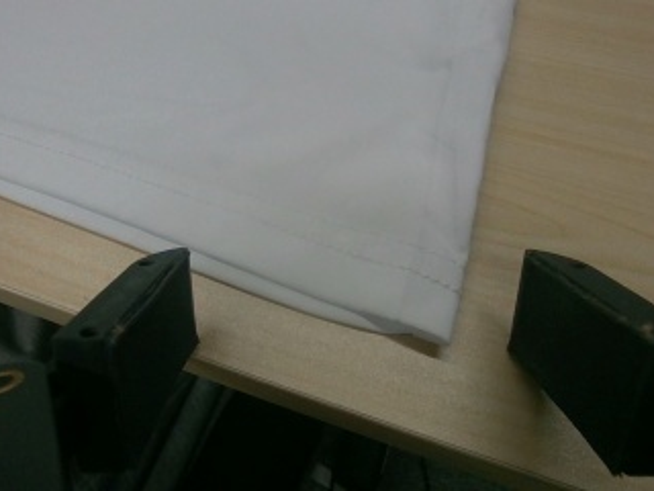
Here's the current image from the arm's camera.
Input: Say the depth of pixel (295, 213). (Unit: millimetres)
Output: That's 126 millimetres.
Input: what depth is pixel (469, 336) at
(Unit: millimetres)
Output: Pixel (469, 336) sits about 111 millimetres away.
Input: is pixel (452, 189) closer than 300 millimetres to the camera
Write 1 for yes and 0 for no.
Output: 1
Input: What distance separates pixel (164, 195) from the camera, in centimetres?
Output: Looks like 12.8 centimetres.
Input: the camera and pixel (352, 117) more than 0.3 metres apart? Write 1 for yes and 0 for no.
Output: 0
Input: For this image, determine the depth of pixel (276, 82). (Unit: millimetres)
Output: Somewhere near 156 millimetres.
